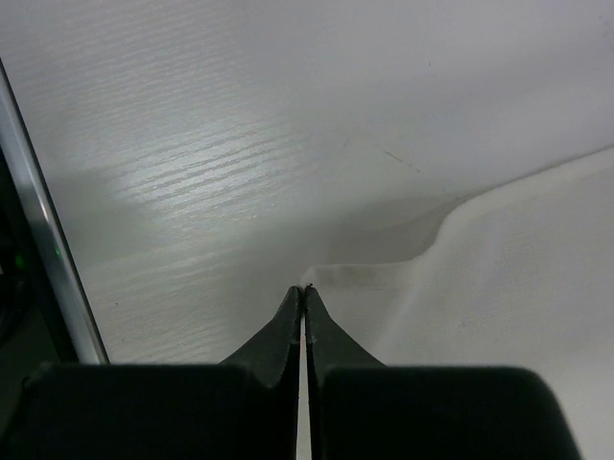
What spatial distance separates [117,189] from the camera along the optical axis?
16.6cm

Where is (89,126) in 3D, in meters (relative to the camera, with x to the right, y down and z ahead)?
(-0.095, -0.046, 0.163)

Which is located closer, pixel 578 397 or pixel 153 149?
pixel 153 149

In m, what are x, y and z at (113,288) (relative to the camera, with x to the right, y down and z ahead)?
(-0.087, 0.026, 0.169)

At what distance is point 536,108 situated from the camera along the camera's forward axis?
0.603 ft

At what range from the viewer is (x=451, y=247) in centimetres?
18.4

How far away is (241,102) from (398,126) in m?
0.074

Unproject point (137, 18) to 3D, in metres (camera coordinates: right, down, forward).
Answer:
(-0.073, -0.093, 0.162)

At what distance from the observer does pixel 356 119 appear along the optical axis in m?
0.175

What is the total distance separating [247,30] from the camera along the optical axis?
16.7 centimetres

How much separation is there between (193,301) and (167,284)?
0.56 inches

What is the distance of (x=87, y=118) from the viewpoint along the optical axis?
0.534ft

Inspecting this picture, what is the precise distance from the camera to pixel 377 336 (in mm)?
183

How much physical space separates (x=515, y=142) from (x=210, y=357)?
0.181m

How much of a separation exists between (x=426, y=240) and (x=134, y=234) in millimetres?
137

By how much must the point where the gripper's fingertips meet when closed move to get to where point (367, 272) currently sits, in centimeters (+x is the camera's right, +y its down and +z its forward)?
(3.2, -0.1, 3.2)

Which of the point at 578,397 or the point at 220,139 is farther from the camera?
the point at 578,397

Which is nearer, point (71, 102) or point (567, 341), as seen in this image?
point (71, 102)

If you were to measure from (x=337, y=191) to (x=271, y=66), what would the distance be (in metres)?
0.064

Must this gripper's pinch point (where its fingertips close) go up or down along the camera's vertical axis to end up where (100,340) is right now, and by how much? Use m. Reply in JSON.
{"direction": "down", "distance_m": 0.029}

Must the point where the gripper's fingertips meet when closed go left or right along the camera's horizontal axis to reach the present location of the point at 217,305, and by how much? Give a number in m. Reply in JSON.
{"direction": "left", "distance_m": 0.039}

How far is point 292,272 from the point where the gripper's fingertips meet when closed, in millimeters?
28

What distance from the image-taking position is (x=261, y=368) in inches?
2.80

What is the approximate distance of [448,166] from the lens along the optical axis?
0.181 m

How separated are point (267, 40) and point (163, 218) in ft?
0.305
